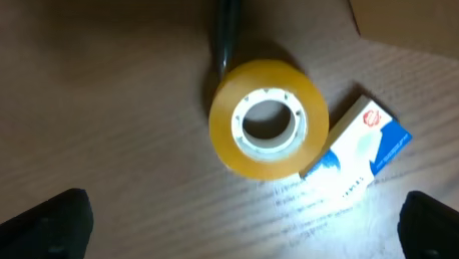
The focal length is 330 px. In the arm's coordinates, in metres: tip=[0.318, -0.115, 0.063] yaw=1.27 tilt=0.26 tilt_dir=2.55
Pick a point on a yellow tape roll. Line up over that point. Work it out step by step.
Yellow tape roll: pixel (264, 159)
Spot straight below the gripper: (232, 140)
Error right in the picture: about 0.015 m
Error up in the picture: about -0.009 m
Picture right, in the arm's axes = (cos(yaw), sin(yaw)) = (cos(1.27), sin(1.27)) = (0.296, 0.955)
Picture up, in the arm's axes = (-sin(yaw), cos(yaw)) = (-0.955, 0.296)
Move = error right * picture right + error up * picture up = 0.015 * (0.296, 0.955) + (-0.009) * (-0.955, 0.296) = (0.013, 0.012) m
Target = tip + move = (0.318, -0.115) + (0.013, 0.012) = (0.331, -0.103) m
Distance to move = sqrt(0.013^2 + 0.012^2) = 0.018 m
Already lined up (within 0.02 m)? 0.018 < 0.02, so yes
